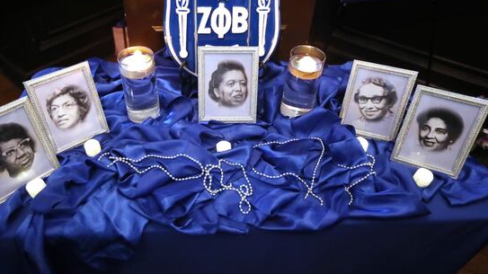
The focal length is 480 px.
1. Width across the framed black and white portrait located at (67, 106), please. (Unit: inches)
I'd put it at 6.5 in.
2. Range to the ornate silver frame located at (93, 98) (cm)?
Roughly 131.8 cm from the viewpoint.
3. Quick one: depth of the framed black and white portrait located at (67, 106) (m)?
The framed black and white portrait located at (67, 106) sits about 1.278 m away.
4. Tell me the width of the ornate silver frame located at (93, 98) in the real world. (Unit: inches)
Just about 6.5 in.
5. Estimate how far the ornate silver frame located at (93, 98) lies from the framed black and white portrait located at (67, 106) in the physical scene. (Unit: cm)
They're about 7.5 cm apart.
